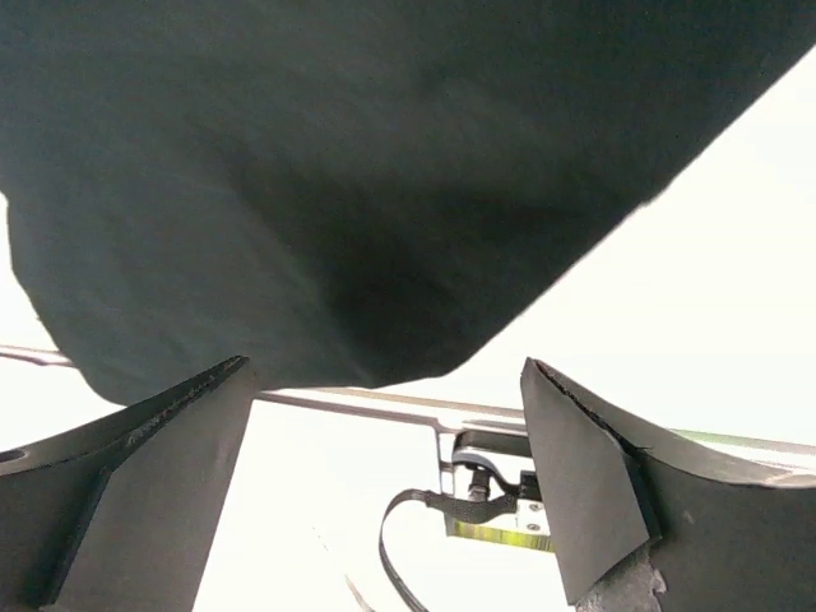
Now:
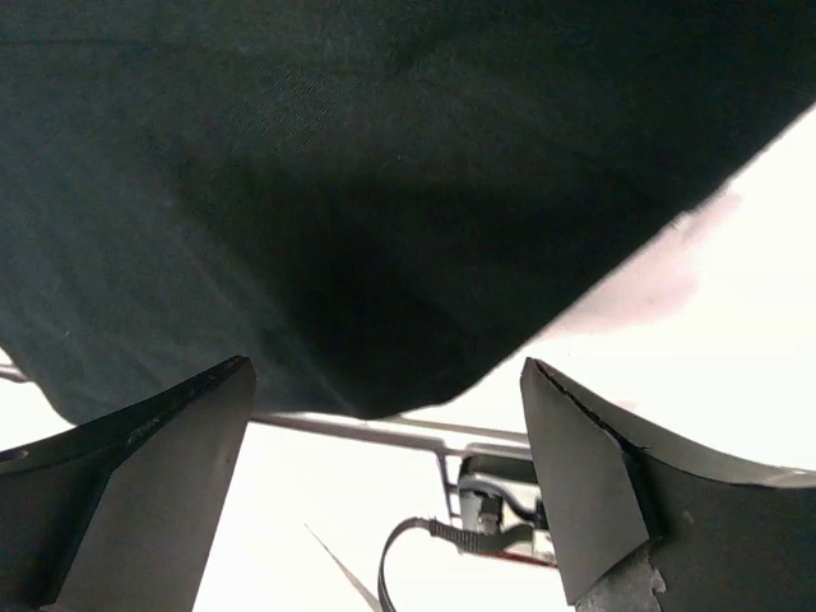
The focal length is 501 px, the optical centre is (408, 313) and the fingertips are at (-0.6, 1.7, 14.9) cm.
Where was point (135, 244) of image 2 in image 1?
[192, 229]
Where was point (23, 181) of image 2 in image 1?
[98, 174]
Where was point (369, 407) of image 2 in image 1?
[380, 375]
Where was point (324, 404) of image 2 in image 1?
[340, 374]
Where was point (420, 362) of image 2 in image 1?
[423, 340]
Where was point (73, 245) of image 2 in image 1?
[134, 231]
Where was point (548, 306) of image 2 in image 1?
[533, 287]
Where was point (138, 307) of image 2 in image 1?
[183, 286]
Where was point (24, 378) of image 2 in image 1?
[53, 359]
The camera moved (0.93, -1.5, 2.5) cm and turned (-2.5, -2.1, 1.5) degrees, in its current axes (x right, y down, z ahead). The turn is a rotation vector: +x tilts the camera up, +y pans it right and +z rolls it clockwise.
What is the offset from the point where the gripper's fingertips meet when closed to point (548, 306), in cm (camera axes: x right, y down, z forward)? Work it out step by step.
Same point in image 1: (533, 287)
Lens distortion: small
With the camera's turn undone = (533, 287) rotated by (2.5, 2.1, -1.5) degrees = (552, 261)
Disparity in y = 261 - 306 = -45 px
Pixels from centre = 261 - 313 = -52 px
Depth = (focal length * move down - pixels from centre * move ahead) / disparity = (501 * (-1.5) - (-52) * 2.5) / (-45) = (-751.5 - (-130)) / (-45) = -621.5 / (-45) = 13.8 cm
Right of the camera = (x - centre x) * depth / focal length = (548 - 408) * 13.8 / 501 = 3.9 cm
Down from the camera = (y - centre y) * depth / focal length = (306 - 313) * 13.8 / 501 = -0.2 cm
From the fingertips = (right, down, depth) - fingertips = (3.9, -0.2, 13.8) - (-0.6, 1.7, 14.9) = (4.5, -1.9, -1.1) cm
Between the fingers? no
